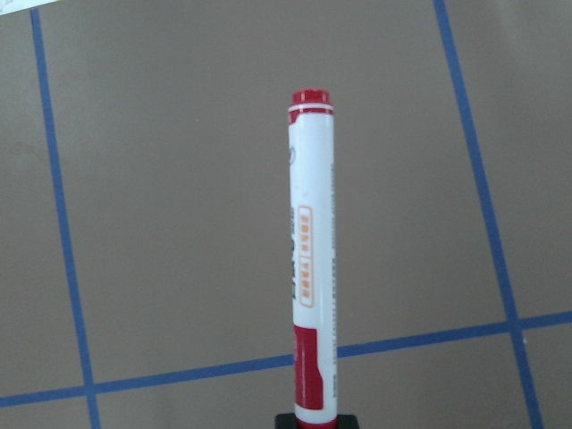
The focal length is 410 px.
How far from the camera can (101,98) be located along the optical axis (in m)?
0.417

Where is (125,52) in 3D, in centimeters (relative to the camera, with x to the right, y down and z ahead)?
(-16.1, -16.5, 41.6)

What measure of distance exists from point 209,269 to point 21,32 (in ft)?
1.040

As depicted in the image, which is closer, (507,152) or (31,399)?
(507,152)

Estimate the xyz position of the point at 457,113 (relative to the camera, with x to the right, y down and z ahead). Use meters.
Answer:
(0.157, -0.094, 0.380)

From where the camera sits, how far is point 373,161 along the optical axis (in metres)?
0.386

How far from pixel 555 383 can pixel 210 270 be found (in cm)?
32.4

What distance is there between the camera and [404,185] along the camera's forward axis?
0.382 metres

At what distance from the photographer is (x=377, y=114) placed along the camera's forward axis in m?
0.388

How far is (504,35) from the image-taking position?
379 mm

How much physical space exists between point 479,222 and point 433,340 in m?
0.115

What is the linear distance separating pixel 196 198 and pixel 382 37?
23.4 cm

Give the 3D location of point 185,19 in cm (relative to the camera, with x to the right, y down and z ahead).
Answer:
(-10.0, -19.6, 41.1)

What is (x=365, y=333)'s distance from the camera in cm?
37.9

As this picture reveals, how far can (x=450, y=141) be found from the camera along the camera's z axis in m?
0.380

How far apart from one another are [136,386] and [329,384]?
332 mm

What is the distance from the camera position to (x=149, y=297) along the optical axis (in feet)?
1.317

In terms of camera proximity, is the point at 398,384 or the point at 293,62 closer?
the point at 398,384

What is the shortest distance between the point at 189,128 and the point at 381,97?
0.186 meters

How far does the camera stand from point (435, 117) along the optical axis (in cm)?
38.2
